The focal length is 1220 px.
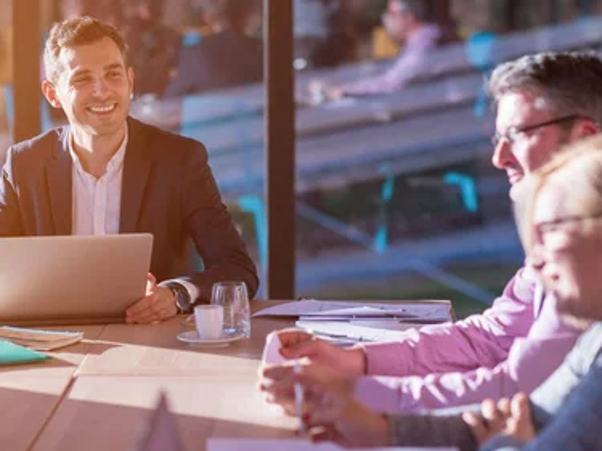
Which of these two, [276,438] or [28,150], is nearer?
[276,438]

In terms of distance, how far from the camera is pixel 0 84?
623cm

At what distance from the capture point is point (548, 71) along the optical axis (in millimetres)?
2335

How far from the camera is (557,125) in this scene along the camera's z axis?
2324mm

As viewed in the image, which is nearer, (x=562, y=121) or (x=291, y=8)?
(x=562, y=121)

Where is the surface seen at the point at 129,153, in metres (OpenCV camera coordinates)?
(-0.51, -0.22, 3.64)

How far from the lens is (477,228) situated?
22.4ft

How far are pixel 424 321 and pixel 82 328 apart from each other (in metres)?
0.82

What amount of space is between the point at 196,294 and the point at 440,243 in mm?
3853

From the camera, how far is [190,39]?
5.70 m

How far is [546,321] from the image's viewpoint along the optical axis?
2147 millimetres

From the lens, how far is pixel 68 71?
12.0 feet

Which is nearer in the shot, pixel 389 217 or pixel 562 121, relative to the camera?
pixel 562 121

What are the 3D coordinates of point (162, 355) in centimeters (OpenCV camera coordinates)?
(-29, 27, 257)

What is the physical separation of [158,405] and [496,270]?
5521 mm

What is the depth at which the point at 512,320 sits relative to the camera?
2555 mm

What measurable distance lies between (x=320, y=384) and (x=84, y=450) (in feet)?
1.24

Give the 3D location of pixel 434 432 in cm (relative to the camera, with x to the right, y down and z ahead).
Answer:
(20, 32, 187)

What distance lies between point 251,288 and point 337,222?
3.34 m

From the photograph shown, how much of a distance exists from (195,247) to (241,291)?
1010mm

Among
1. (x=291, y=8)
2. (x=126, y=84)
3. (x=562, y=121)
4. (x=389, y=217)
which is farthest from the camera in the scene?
(x=389, y=217)

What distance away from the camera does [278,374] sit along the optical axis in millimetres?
2116

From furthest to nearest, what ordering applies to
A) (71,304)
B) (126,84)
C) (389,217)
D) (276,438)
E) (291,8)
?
(389,217)
(291,8)
(126,84)
(71,304)
(276,438)
